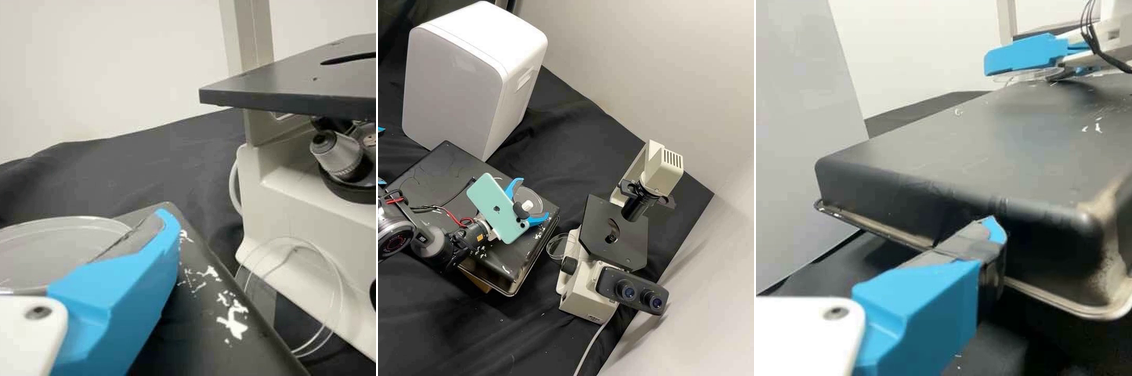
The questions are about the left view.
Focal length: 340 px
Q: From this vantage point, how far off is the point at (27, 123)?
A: Roughly 83.7cm from the viewpoint.
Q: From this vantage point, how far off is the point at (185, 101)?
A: Depth: 80.4cm.
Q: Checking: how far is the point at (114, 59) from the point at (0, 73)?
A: Straight line: 27.7cm.
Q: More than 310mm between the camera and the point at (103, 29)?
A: Yes.
